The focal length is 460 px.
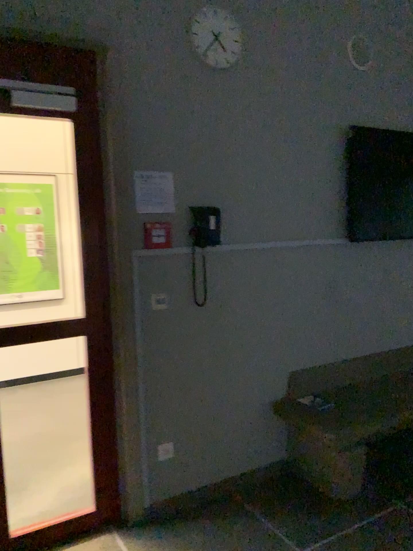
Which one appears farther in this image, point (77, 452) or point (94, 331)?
point (77, 452)

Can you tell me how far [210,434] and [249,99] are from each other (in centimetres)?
192

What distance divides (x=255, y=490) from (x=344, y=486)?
19.2 inches

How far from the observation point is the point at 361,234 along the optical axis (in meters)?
3.01

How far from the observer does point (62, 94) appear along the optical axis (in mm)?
2105

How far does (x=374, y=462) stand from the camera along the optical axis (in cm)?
284

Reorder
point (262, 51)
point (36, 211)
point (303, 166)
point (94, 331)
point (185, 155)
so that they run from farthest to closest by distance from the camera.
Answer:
point (36, 211) > point (303, 166) > point (262, 51) > point (185, 155) > point (94, 331)

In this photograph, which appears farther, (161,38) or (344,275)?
(344,275)

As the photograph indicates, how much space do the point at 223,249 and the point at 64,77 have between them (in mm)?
1180

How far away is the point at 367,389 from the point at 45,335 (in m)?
1.93

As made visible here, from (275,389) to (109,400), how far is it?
1.05 metres

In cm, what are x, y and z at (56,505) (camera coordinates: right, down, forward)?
(-84, 132, 256)

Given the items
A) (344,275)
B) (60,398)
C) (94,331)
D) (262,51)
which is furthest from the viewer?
(60,398)

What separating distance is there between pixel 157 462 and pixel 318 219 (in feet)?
5.69

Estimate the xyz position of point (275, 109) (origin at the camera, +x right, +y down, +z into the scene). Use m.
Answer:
(0.41, -0.94, 2.69)

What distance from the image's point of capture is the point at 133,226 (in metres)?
2.31

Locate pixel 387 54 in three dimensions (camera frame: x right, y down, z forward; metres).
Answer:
(1.24, -1.47, 3.11)

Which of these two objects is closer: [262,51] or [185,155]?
[185,155]

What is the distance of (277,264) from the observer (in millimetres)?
2773

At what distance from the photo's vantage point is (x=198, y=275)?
8.22 ft

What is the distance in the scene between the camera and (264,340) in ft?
9.05

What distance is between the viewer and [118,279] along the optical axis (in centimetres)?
231

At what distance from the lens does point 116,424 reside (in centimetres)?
235
